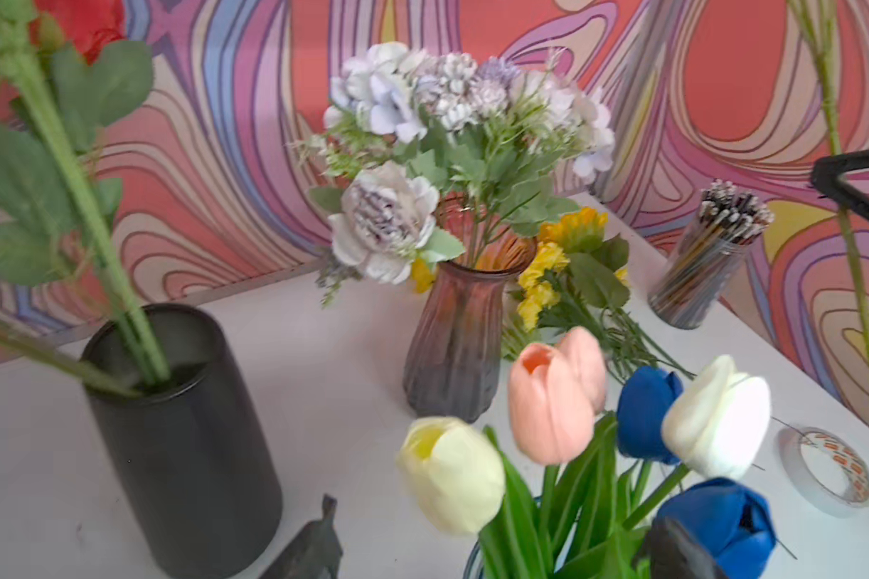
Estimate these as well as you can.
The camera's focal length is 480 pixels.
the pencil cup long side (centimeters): 13.8
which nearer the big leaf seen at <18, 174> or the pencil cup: big leaf
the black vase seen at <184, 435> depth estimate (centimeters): 27.2
